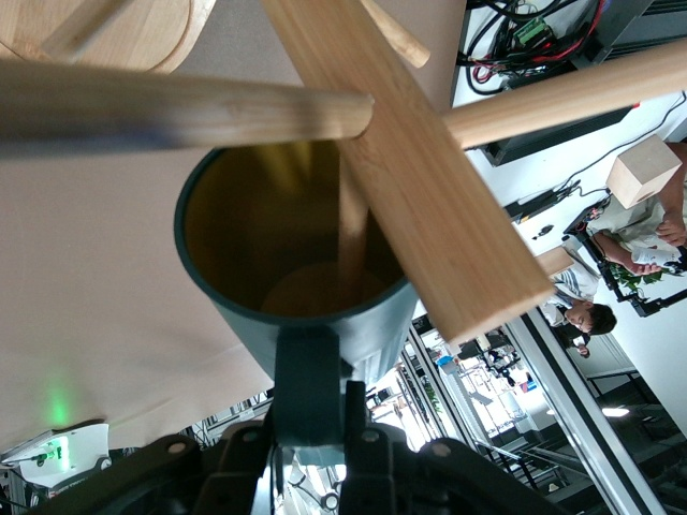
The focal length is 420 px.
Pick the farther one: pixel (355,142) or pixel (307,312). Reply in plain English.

Out of pixel (355,142) and pixel (307,312), the one further from the camera is pixel (307,312).

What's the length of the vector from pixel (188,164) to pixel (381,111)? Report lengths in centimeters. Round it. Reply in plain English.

In the real scene, pixel (188,164) and pixel (381,111) are separated by 38 cm, point to point.

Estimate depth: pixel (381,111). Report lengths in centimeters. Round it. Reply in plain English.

The camera depth at pixel (381,111) is 9 cm.

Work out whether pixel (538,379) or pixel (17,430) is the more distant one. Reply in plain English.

Of pixel (538,379) and pixel (17,430), the camera is farther from pixel (17,430).

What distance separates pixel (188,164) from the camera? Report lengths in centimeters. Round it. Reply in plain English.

Pixel (188,164) sits 42 cm from the camera.

